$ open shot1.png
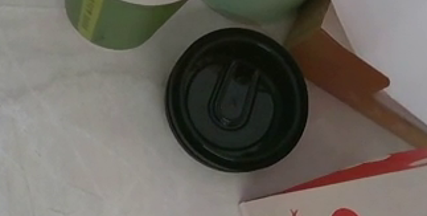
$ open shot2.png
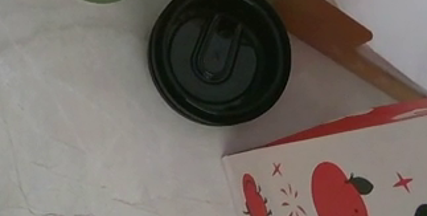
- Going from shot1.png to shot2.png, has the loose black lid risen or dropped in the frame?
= risen
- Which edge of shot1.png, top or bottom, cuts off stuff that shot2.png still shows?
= bottom
